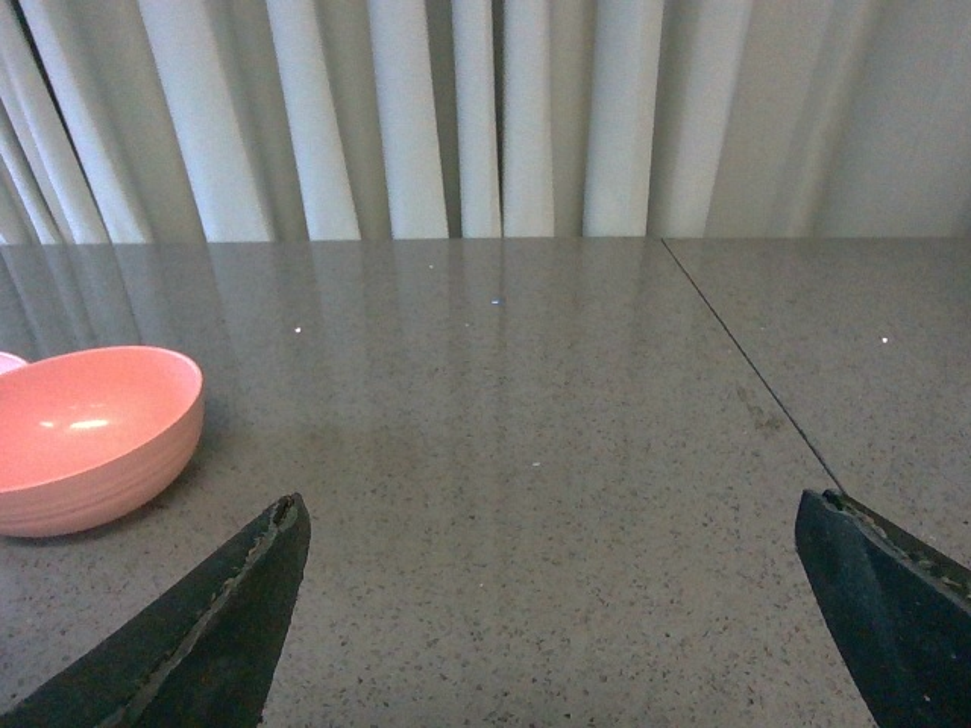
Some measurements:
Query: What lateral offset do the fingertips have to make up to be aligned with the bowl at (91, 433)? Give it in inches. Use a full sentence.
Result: The left-right offset of the bowl at (91, 433) with respect to the end effector is 10.1 in left.
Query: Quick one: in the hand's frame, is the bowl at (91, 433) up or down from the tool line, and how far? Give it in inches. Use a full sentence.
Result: For the arm to point straight at the bowl at (91, 433), its up/down shift in the end effector's frame is 6.0 in down.
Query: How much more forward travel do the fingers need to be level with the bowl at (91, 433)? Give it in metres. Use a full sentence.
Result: Ignoring sideways offset, the bowl at (91, 433) is ahead of the fingertips along the approach axis by 0.231 m.
